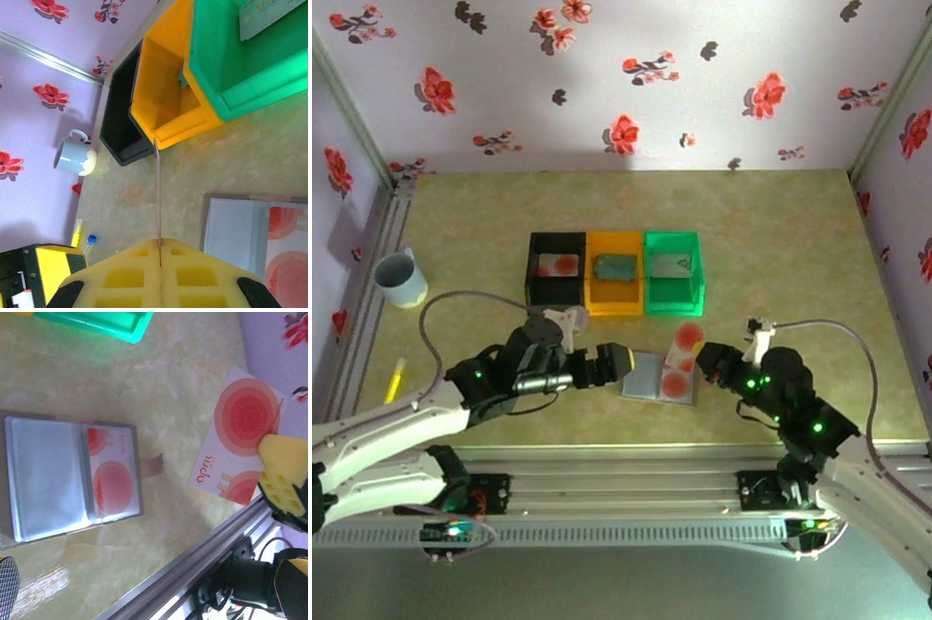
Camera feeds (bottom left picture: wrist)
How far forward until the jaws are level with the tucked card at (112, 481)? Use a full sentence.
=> In the pointing direction, the distance still to close between the jaws and the tucked card at (112, 481) is 16.1 cm.
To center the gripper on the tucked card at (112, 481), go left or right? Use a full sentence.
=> From the hand's current position, the tucked card at (112, 481) is to the left.
